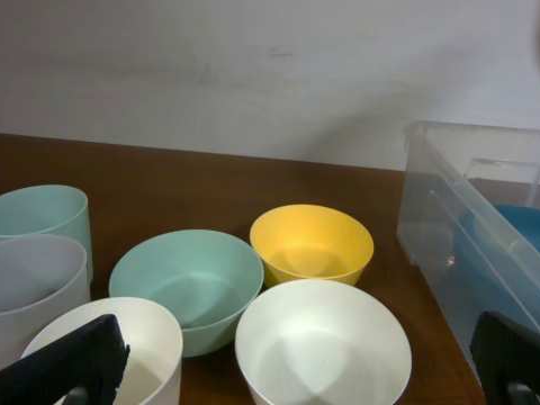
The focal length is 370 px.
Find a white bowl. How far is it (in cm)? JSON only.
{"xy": [325, 352], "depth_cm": 28.7}
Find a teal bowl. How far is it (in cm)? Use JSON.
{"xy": [192, 270], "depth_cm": 34.8}
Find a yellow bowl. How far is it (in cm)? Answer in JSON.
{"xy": [313, 243], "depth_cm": 41.0}
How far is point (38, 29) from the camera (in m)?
0.532
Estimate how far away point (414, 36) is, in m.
0.529
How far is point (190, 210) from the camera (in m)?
0.462
